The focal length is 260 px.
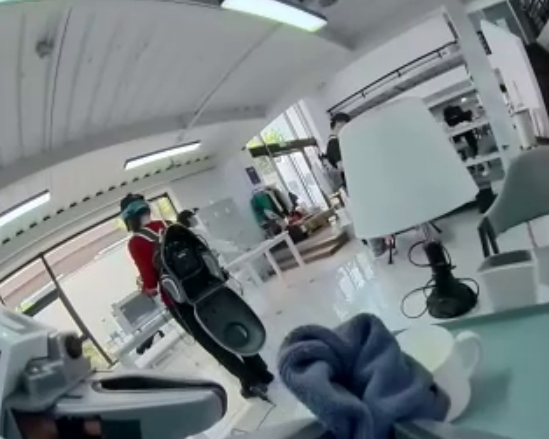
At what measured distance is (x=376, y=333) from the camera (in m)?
0.100

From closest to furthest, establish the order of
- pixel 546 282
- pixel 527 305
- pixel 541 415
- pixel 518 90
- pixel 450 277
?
pixel 541 415
pixel 527 305
pixel 450 277
pixel 546 282
pixel 518 90

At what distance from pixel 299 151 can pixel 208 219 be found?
1991 mm

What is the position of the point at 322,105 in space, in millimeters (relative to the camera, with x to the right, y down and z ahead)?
(768, -2055, 4734)

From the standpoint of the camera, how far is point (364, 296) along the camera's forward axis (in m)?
2.118

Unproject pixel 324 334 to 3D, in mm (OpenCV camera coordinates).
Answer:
(19, 48, 103)

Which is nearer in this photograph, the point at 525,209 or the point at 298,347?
the point at 298,347

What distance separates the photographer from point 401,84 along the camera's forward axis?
332.6 cm

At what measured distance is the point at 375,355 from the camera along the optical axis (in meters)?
0.094

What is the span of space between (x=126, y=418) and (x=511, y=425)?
0.326 meters

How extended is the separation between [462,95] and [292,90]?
248.6 cm

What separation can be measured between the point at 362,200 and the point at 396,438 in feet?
1.128

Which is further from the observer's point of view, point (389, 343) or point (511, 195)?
point (511, 195)

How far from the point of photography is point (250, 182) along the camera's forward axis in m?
5.327

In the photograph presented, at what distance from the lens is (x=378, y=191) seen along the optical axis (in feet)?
1.167

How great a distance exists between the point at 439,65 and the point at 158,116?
357.8 centimetres

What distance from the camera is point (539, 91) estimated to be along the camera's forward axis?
2866mm

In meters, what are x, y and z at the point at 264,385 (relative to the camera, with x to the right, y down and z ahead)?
(-0.125, 1.136, 1.646)

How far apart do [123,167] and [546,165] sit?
4.631 metres

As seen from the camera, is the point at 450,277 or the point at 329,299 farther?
the point at 329,299

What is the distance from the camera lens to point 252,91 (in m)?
3.962

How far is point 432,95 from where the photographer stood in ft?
10.302

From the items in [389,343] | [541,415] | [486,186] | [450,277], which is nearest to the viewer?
[389,343]
